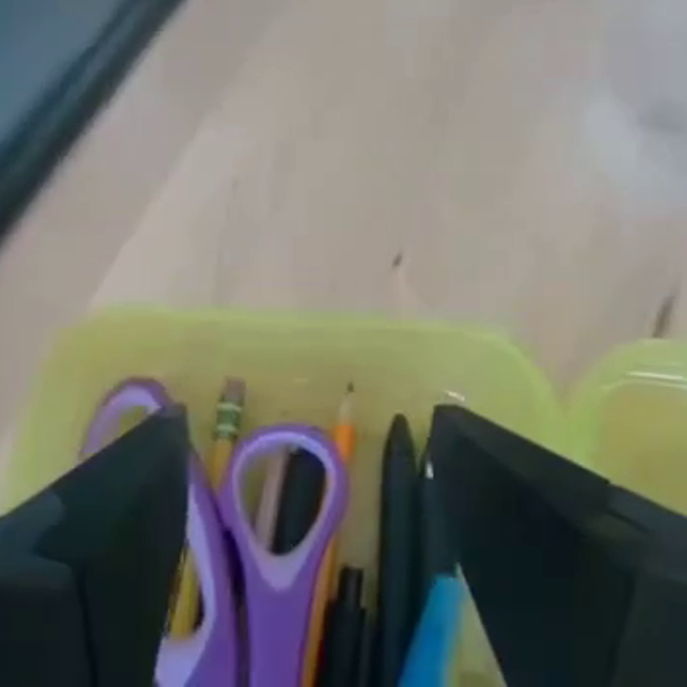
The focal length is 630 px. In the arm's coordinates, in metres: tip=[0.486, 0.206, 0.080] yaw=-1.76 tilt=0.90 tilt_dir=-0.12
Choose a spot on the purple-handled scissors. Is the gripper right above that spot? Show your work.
Purple-handled scissors: pixel (198, 658)
Going straight down, the gripper lands at: (320, 534)
Error right in the image ~ -0.030 m
Error up in the image ~ -0.030 m
Image right, in the arm's axes = (cos(yaw), sin(yaw)) = (cos(-1.76), sin(-1.76)) = (-0.188, -0.982)
Image up, in the arm's axes = (-sin(yaw), cos(yaw)) = (0.982, -0.188)
Move = error right * image right + error up * image up = -0.030 * (-0.188, -0.982) + (-0.030) * (0.982, -0.188) = (-0.024, 0.035) m
Target = tip + move = (0.486, 0.206) + (-0.024, 0.035) = (0.462, 0.241) m
Distance to move = sqrt((-0.024)**2 + 0.035**2) = 0.042 m
Lined up (within 0.02 m)? 0.042 >= 0.02, so no
